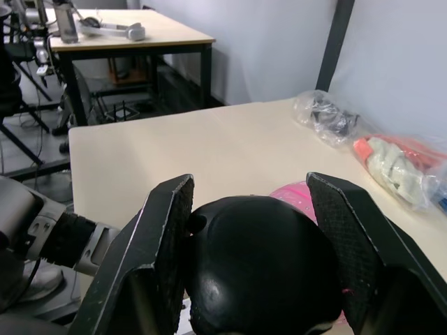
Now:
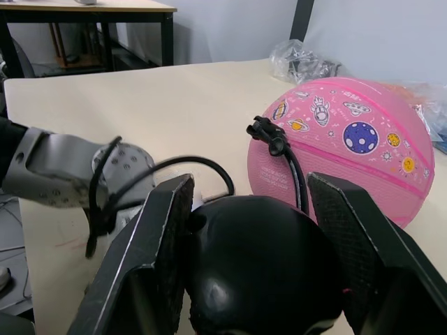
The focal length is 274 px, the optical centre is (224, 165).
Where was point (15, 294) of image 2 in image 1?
[66, 295]
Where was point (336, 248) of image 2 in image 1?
on the gripper
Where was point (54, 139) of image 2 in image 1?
[105, 224]
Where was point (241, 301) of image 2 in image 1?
on the gripper
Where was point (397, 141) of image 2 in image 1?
hidden
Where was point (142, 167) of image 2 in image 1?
hidden
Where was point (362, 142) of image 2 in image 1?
hidden
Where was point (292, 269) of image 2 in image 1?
on the gripper
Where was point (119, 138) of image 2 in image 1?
hidden
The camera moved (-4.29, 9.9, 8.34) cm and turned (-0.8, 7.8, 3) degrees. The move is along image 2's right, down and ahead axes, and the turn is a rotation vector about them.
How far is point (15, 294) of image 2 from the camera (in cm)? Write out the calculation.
In image 1: (66, 295)
Lens distortion: too large to triangulate
Depth by eye ≈ 89.0 cm
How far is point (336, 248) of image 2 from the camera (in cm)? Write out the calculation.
In image 1: it moves with the camera, so can't triangulate
Depth by eye ≈ 7.6 cm
